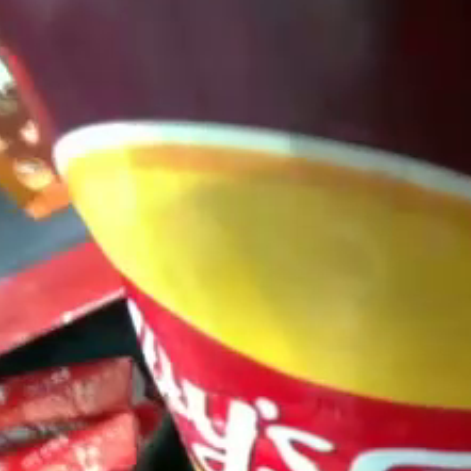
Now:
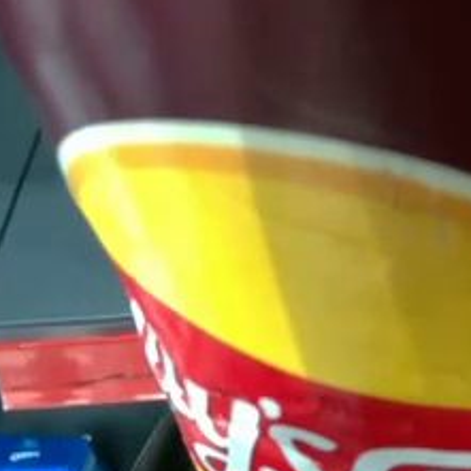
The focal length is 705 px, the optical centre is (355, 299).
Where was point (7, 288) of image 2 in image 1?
out of view
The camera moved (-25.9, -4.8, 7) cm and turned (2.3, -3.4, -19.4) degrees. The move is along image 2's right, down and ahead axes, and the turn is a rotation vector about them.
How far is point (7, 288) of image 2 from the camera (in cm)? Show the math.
Match in image 1: out of view, so can't triangulate
Estimated depth ≈ 39.6 cm
